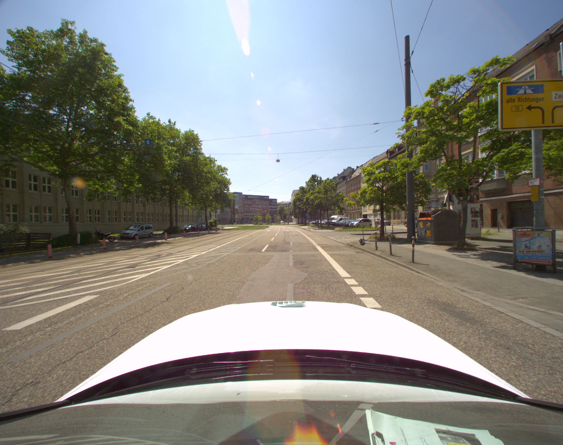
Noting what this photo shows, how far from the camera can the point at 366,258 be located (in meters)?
8.46

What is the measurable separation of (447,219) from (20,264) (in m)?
19.6

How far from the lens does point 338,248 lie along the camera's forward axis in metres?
11.9

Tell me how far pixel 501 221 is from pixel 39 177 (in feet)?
173

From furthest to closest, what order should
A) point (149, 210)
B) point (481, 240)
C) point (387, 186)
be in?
point (149, 210), point (387, 186), point (481, 240)

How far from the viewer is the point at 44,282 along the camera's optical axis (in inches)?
225

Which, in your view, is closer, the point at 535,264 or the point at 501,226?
the point at 535,264

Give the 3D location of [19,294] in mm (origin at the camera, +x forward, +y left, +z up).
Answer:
(4764, 6020, -1635)

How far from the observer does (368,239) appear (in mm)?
14886

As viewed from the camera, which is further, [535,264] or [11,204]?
[11,204]

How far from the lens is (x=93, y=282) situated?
216 inches

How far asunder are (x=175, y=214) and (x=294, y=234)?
144ft

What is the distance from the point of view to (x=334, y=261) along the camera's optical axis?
25.7ft

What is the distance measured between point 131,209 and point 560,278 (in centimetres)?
4923

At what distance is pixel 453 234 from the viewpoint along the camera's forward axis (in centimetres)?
1073

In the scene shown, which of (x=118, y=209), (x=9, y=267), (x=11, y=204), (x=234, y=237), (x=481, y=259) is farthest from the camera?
(x=118, y=209)

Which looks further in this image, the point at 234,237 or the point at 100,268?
the point at 234,237

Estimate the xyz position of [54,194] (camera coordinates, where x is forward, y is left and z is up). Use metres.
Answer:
(25.98, 28.48, 3.24)

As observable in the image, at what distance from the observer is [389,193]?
46.0 feet

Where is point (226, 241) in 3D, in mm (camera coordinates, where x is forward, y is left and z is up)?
(16832, 4738, -1580)

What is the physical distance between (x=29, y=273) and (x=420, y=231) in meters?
16.7

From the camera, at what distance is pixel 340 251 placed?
10.6 metres

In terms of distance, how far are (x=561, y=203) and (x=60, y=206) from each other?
172 ft
